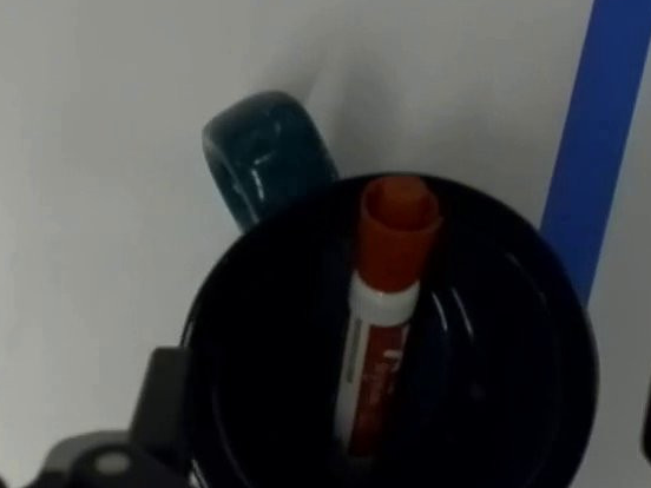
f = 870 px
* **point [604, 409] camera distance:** 12 inches
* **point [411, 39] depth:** 12 inches
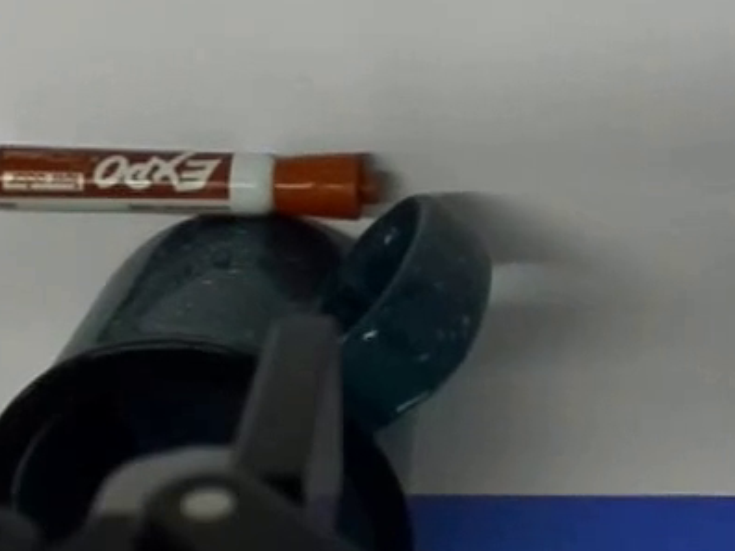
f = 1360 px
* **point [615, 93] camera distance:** 14 inches
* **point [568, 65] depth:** 14 inches
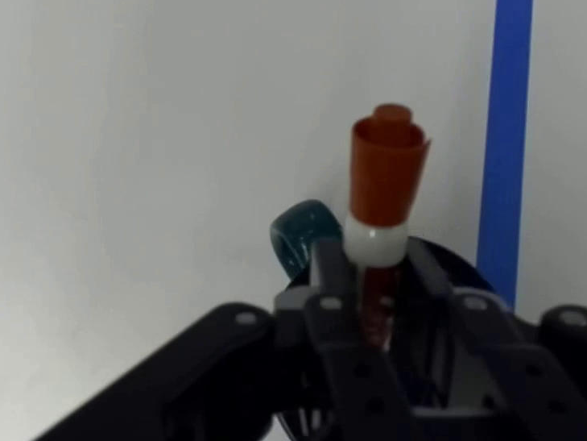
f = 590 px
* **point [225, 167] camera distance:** 14 inches
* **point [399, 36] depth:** 15 inches
